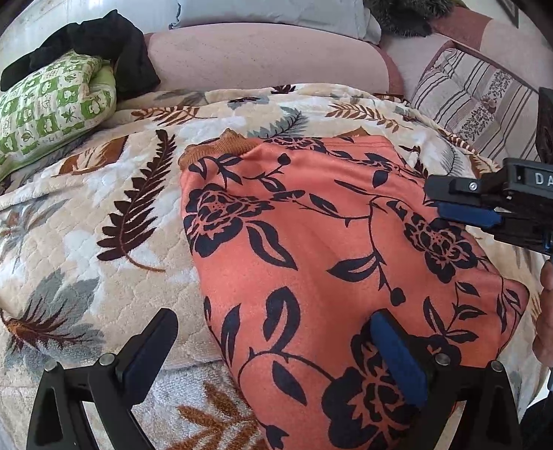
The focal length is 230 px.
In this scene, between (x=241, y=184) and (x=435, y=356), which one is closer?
(x=435, y=356)

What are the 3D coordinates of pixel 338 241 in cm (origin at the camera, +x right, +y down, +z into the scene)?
(3.5, 0.9, 12.7)

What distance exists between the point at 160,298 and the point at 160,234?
0.062 metres

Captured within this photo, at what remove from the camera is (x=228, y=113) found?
0.361 meters

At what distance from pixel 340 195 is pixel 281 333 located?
11.4 centimetres

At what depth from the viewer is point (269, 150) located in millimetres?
197

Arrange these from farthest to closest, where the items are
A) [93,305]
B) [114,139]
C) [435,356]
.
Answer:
[114,139], [93,305], [435,356]

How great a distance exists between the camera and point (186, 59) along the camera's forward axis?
365 mm

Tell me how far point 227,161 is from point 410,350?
0.175 metres

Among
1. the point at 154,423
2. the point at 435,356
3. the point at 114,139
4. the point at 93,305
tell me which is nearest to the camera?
the point at 435,356

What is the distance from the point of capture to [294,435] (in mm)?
58

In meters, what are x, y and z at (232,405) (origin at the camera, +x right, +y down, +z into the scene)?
(-0.025, 0.102, 0.099)

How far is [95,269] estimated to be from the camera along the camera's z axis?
5.86 inches

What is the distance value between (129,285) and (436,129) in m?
0.728

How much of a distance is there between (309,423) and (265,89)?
541mm

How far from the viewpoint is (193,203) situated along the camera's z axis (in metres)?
0.165

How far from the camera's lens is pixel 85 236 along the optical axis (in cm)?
17.0

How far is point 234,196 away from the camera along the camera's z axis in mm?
172

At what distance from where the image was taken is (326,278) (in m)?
0.107

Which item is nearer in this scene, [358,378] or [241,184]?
[358,378]

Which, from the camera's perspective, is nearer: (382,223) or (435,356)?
(435,356)

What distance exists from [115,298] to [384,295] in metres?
0.184

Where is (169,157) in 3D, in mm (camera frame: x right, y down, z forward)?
(-137, -90, 265)
